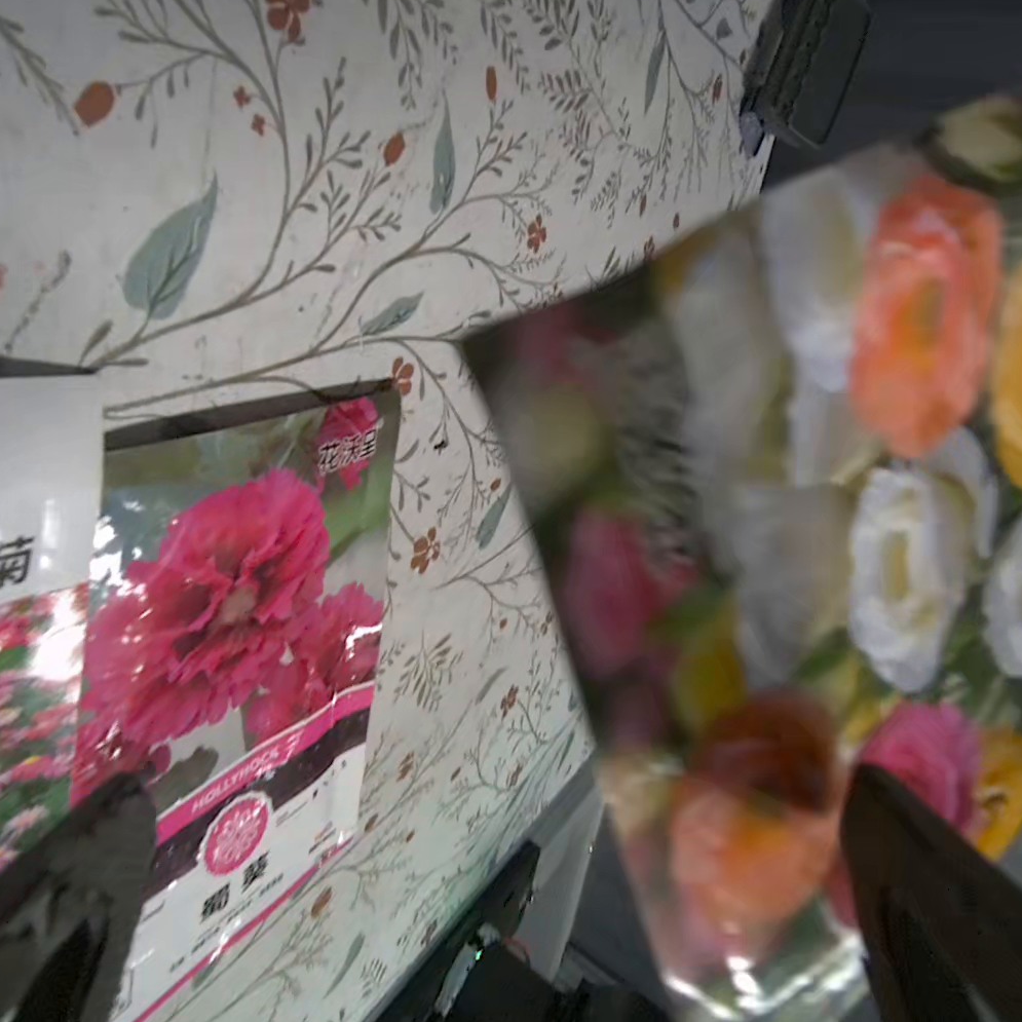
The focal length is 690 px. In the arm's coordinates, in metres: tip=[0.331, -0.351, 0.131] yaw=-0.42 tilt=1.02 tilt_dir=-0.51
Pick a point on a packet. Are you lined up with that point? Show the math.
Packet: at (939, 459)
Spot straight below the gripper: (484, 806)
Gap right in the picture ~ 0.048 m
Gap up in the picture ~ 0.040 m
Picture right, in the arm's axes = (cos(yaw), sin(yaw)) = (cos(-0.42), sin(-0.42)) = (0.913, -0.408)
Picture up, in the arm's axes = (-sin(yaw), cos(yaw)) = (0.408, 0.913)
Move = gap right * picture right + gap up * picture up = 0.048 * (0.913, -0.408) + 0.040 * (0.408, 0.913) = (0.060, 0.017) m
New position = tip + move = (0.331, -0.351) + (0.060, 0.017) = (0.391, -0.334) m
Distance to move = sqrt(0.060**2 + 0.017**2) = 0.062 m
Lined up (within 0.02 m)? 0.062 >= 0.02, so no
